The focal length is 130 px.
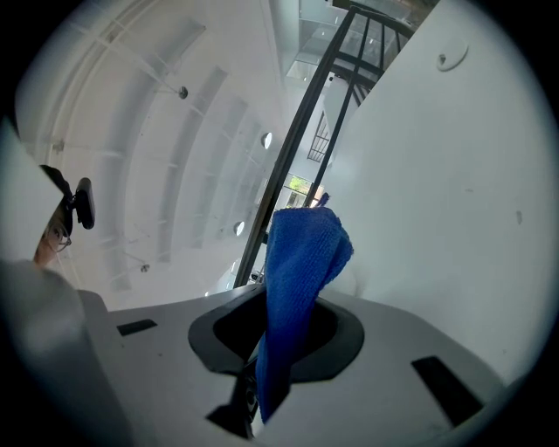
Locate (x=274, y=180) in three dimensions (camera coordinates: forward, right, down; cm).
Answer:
(70.8, -2.7, -23.1)

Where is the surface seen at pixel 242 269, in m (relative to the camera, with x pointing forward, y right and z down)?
(0.802, -0.237, 0.301)

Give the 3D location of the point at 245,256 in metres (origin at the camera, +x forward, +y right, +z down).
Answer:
(0.787, -0.207, 0.209)

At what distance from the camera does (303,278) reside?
8.0cm

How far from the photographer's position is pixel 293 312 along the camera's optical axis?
75mm

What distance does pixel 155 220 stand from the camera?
8.834 feet

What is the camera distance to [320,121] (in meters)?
4.073

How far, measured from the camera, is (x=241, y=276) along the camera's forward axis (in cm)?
80.6

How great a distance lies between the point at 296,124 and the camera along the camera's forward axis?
2.147 ft

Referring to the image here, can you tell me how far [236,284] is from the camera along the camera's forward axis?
32.70 inches

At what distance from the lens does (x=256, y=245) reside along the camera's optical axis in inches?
30.48

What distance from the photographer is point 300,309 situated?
0.248 ft
